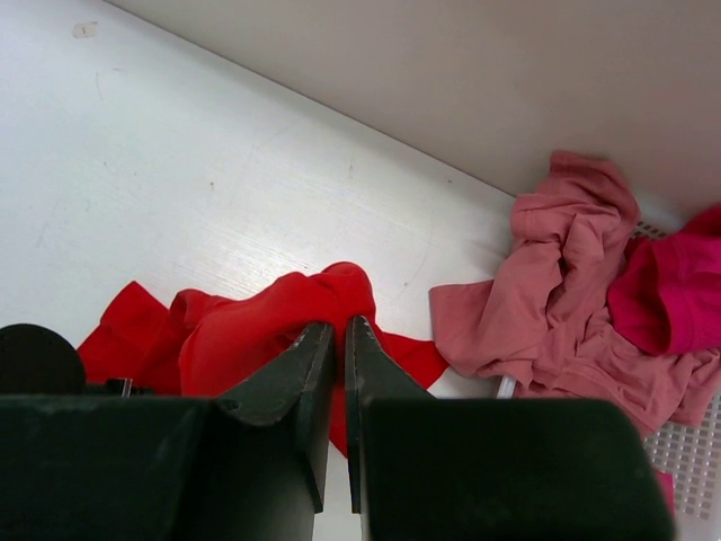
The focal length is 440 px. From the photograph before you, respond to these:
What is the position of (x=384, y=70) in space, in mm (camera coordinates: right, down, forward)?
(24, -210, 446)

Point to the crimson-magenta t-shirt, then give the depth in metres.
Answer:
[676,287], 0.445 metres

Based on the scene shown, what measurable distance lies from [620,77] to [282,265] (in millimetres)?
358

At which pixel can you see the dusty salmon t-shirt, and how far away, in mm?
(552, 293), 446 mm

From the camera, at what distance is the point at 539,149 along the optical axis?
46.4 cm

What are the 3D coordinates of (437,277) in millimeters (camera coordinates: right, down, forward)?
(89, 1, 514)

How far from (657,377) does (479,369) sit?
217mm

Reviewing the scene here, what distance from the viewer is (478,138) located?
48.3 centimetres

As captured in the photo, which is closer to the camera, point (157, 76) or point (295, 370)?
point (295, 370)

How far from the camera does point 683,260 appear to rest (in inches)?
17.15

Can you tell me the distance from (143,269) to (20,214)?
0.481 feet

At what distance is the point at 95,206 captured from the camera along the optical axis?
48.3 cm

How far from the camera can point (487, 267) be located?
1.712 feet

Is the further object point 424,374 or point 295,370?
point 424,374

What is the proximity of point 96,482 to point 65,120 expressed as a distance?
60.3 centimetres

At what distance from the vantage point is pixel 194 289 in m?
0.435

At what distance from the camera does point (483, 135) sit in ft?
1.568

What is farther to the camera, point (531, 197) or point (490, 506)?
point (531, 197)

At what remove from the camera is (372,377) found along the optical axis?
9.1cm
